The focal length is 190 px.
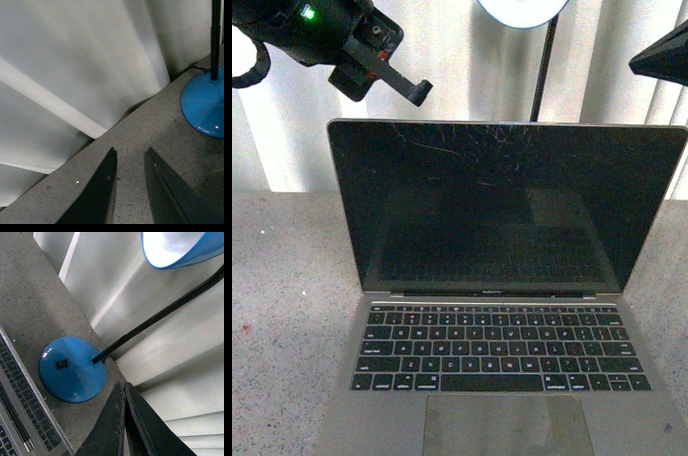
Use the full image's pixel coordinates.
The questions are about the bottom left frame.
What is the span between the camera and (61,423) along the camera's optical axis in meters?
0.32

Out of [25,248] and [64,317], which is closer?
[64,317]

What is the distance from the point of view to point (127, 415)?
8.9cm

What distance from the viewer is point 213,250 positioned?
0.12 meters

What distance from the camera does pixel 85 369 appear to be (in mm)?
364

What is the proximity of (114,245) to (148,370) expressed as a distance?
0.26 metres

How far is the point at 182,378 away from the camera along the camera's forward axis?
0.36m

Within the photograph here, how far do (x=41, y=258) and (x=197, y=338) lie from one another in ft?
1.43

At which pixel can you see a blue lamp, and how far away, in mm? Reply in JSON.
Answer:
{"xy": [73, 370], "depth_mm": 353}

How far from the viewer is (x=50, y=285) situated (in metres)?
0.46

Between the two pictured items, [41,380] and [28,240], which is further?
[28,240]

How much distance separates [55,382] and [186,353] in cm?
23.2

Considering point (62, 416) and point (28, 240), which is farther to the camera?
point (28, 240)

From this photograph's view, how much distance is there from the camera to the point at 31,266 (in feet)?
1.50

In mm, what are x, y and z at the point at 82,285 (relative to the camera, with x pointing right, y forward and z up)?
(-74, 471, 150)

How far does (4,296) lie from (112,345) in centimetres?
25.3

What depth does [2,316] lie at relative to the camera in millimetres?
354

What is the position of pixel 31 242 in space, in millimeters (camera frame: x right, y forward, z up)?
(-221, 495, 277)
